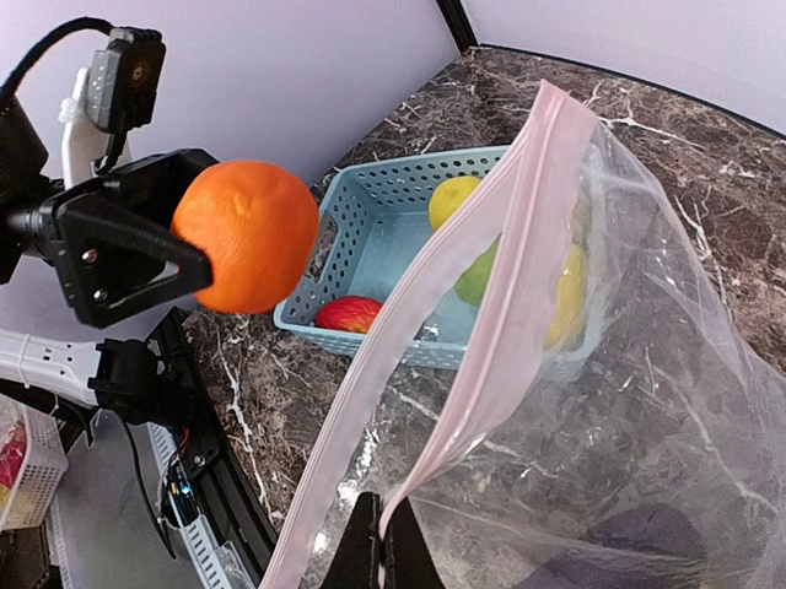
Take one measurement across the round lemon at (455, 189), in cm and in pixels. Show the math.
Actual size ≈ 6.0 cm
Edge pixels: (428, 217), (470, 175)
Size in the image = √((470 − 428)² + (217 − 175)²) = 59 px
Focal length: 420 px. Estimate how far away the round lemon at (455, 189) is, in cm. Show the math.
Distance = focal length × actual size ÷ size in the image = 420 × 6.0 ÷ 59 = 42.7 cm
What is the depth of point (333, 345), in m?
0.411
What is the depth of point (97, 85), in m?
0.152
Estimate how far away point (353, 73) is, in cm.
62.7
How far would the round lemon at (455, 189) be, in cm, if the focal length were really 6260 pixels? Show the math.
Distance = focal length × actual size ÷ size in the image = 6260 × 6.0 ÷ 59 = 636.6 cm
